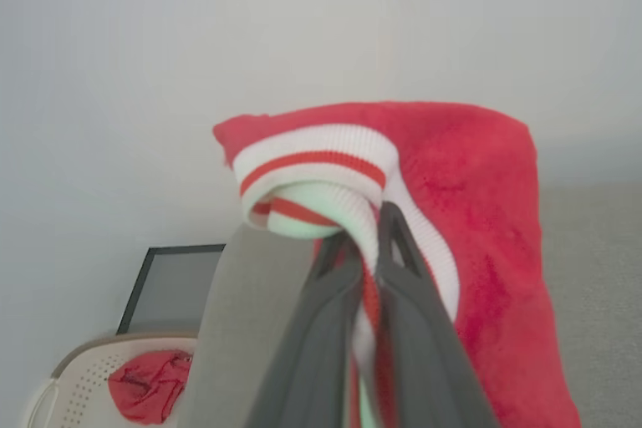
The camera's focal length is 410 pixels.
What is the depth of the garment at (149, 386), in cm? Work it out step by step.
Actual size ~ 10.7 cm
Edge pixels: (149, 353), (149, 424)
Apparent size = 424 - 353 = 71 px
Depth = focal length * actual size / apparent size = 410 * 10.7 / 71 = 61.8 cm
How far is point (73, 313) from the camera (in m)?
0.75
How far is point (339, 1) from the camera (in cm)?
48.0
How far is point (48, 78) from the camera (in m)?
0.55
